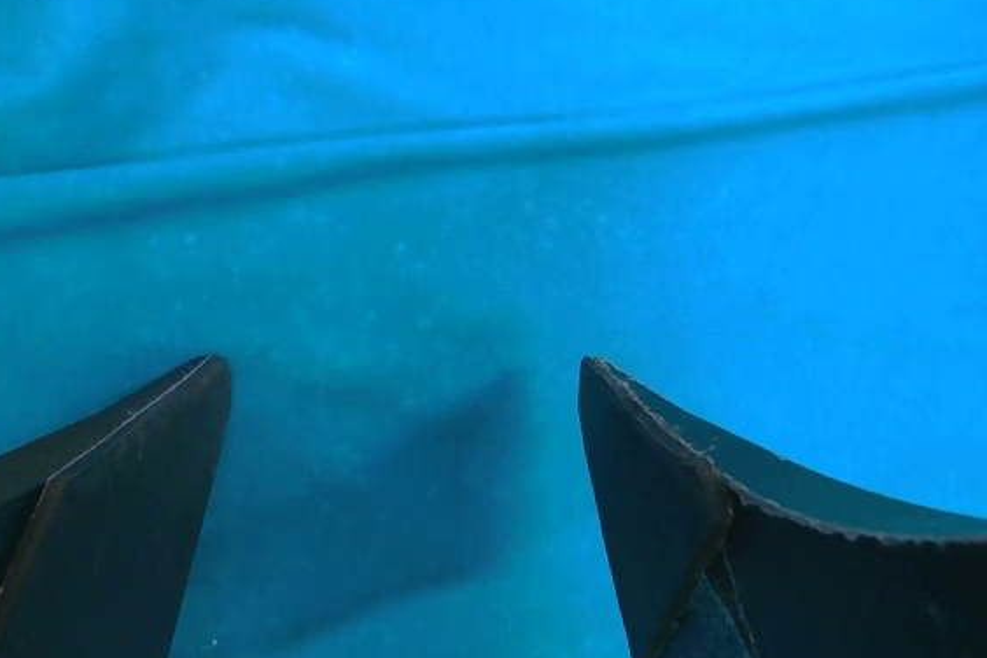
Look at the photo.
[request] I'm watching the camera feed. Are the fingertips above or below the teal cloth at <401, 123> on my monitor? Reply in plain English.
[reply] In the image, the fingertips are below the teal cloth at <401, 123>.
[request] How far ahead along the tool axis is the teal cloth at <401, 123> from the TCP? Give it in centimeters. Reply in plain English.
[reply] 5.5 cm along the approach axis.
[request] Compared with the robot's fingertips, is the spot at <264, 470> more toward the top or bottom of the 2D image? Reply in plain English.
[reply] The spot at <264, 470> is closer to the bottom edge than the robot's fingertips.
